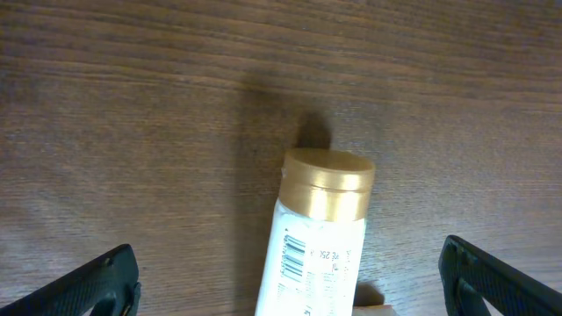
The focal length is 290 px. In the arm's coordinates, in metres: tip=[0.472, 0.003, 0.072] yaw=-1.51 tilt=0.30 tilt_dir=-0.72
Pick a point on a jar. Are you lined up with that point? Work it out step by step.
Jar: pixel (311, 271)
Spot straight below the gripper: (251, 182)
Offset right in the image ≈ 0.025 m
Offset up in the image ≈ -0.035 m
Image right, in the arm's axes = (cos(yaw), sin(yaw)) = (cos(-1.51), sin(-1.51)) = (0.061, -0.998)
Image up, in the arm's axes = (-sin(yaw), cos(yaw)) = (0.998, 0.061)
Move = offset right × image right + offset up × image up = 0.025 × (0.061, -0.998) + (-0.035) × (0.998, 0.061) = (-0.033, -0.027) m
New position = tip + move = (0.472, 0.003) + (-0.033, -0.027) = (0.439, -0.024) m
Distance to move = √((-0.033)² + (-0.027)²) = 0.043 m
Lined up (within 0.02 m)? 0.043 ≥ 0.02, so no
